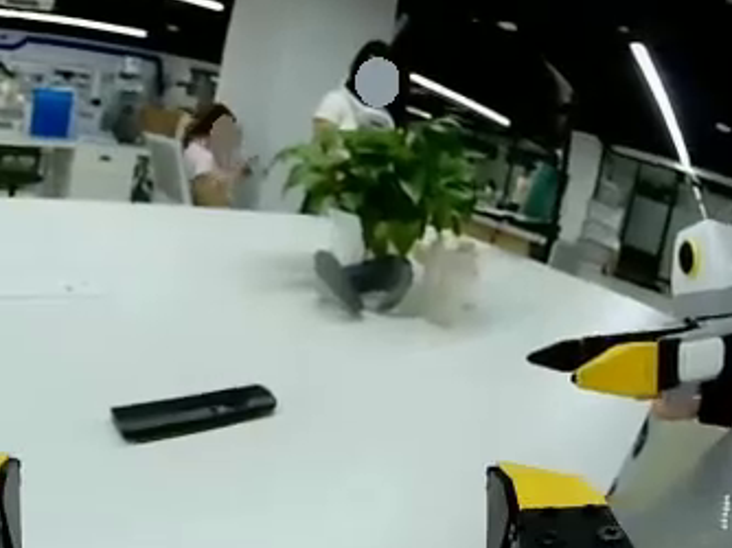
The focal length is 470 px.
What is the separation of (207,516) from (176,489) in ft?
0.10

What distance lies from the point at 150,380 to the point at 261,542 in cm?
21.0

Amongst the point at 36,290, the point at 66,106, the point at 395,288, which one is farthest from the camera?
the point at 66,106

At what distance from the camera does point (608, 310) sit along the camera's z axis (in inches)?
46.13

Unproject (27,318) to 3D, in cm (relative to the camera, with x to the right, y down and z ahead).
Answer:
(-37.0, 5.9, 41.4)

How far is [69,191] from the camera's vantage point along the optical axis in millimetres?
2067

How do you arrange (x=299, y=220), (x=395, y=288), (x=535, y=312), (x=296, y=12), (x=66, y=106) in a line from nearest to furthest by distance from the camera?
1. (x=395, y=288)
2. (x=535, y=312)
3. (x=299, y=220)
4. (x=66, y=106)
5. (x=296, y=12)

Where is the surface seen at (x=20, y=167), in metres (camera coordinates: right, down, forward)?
(-2.189, -0.662, 2.315)

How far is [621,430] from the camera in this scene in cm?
52.1

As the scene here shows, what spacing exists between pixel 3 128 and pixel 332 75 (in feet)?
6.86

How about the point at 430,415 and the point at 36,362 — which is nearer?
the point at 36,362

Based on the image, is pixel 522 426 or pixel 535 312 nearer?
pixel 522 426

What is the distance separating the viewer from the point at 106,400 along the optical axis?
347 mm

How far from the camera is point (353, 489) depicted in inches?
13.49

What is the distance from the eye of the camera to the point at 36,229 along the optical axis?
692mm

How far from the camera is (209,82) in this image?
4.02 m

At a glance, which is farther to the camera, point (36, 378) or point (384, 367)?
point (384, 367)

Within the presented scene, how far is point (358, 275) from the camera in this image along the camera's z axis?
0.76 m

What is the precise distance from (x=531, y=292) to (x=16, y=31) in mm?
4818

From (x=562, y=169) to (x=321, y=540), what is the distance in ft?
5.94

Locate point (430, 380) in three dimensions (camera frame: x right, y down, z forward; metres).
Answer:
(0.083, 0.130, 0.562)

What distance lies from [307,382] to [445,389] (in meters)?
0.17

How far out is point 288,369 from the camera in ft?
1.66
